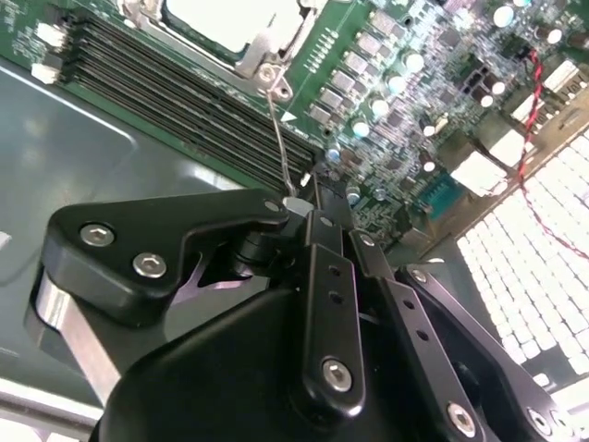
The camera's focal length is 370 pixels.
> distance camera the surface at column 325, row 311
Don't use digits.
eight centimetres
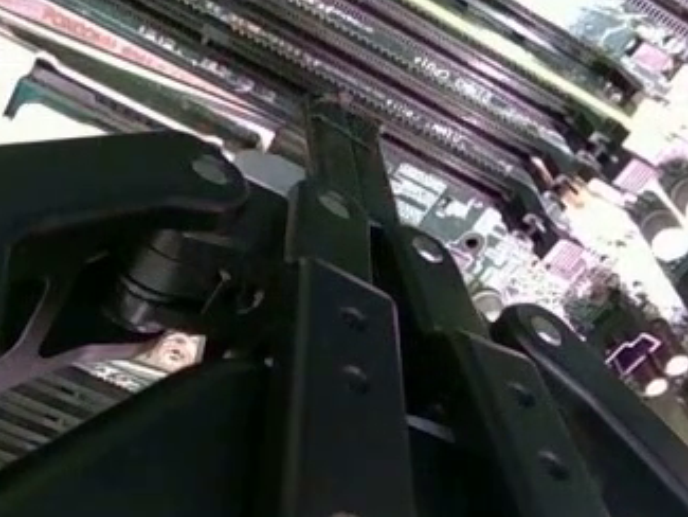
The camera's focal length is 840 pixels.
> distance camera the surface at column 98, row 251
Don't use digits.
ten centimetres
